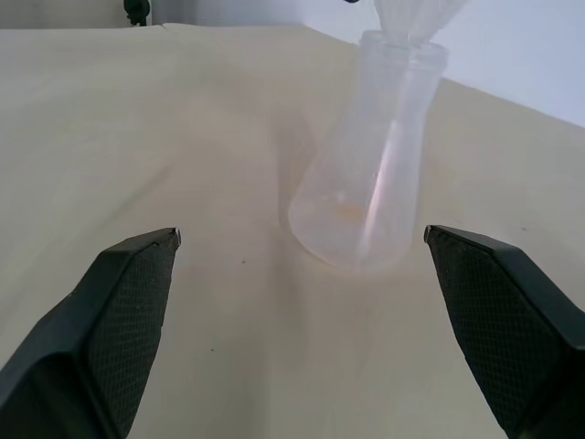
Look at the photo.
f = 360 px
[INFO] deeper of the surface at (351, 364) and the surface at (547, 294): The surface at (351, 364)
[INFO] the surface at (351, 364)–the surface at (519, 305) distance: 113 millimetres
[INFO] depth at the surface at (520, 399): 64 millimetres
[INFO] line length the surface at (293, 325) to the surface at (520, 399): 122 millimetres
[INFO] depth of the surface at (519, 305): 64 millimetres
